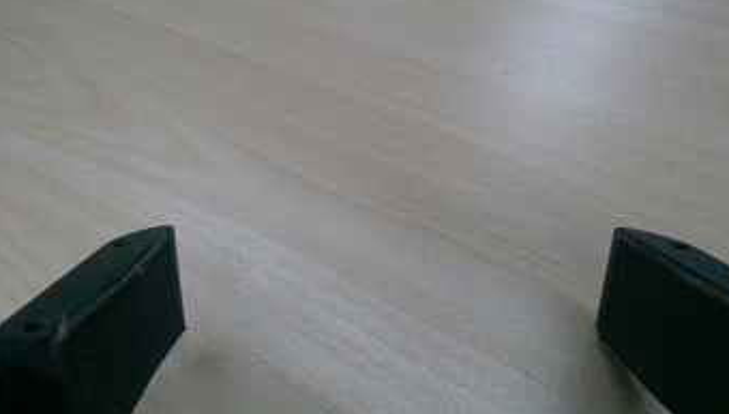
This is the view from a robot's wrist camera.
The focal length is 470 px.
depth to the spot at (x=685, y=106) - 14.3 cm
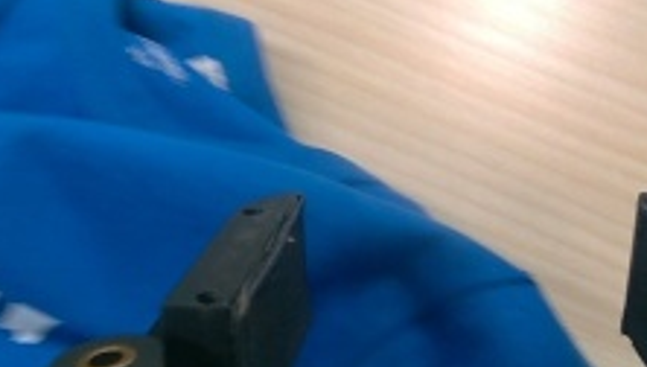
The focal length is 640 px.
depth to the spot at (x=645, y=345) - 8.8 cm
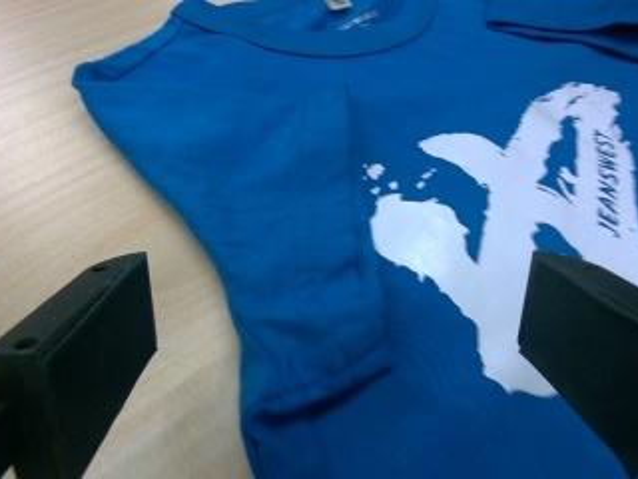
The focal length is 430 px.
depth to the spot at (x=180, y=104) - 16.9 cm
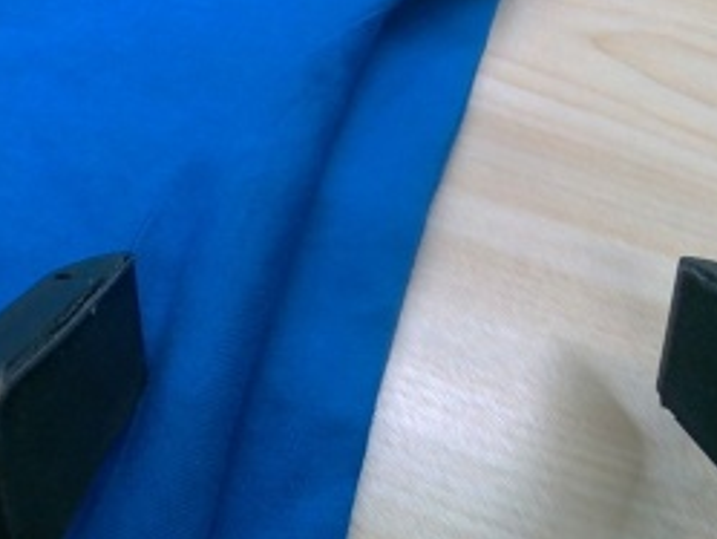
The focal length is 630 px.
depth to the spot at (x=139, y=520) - 7.6 cm
